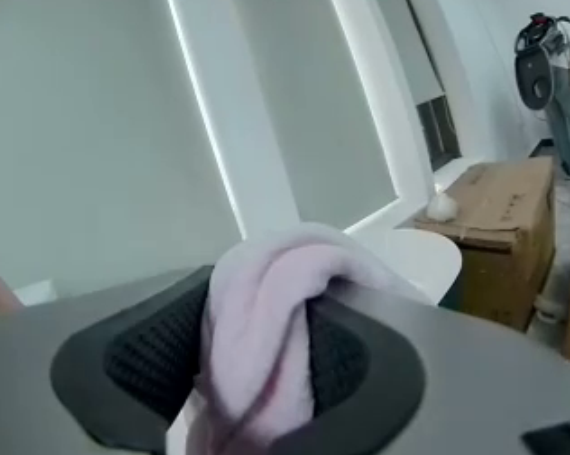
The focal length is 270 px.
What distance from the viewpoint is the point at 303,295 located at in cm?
9.3

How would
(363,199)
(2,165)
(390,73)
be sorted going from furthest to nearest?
(363,199) > (390,73) > (2,165)

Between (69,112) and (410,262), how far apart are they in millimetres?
1523

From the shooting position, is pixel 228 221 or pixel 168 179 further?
pixel 228 221

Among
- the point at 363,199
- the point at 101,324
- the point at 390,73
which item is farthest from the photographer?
the point at 363,199

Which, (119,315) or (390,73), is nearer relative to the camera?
(119,315)

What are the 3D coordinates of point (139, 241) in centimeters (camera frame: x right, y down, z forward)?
(-60.6, 8.4, 108.8)

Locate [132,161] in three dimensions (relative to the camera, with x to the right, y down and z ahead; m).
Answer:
(-0.634, -0.245, 1.005)

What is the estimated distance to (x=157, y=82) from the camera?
38.28 inches

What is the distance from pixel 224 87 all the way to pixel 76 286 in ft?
3.462

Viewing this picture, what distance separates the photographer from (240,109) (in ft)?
3.294

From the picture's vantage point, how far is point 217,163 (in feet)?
3.829

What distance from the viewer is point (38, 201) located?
86.8 cm

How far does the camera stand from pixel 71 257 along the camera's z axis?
3.197ft

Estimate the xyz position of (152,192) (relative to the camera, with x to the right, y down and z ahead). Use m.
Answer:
(-0.557, -0.126, 1.070)

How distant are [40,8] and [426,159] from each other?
215.1 cm

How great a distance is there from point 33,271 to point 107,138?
66.5 cm

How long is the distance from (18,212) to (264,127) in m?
1.105

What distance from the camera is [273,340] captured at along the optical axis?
93mm

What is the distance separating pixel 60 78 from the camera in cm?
78.5

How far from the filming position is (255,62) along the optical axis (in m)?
1.125

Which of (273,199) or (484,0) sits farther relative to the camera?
(484,0)

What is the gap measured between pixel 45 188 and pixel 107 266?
1.360 feet
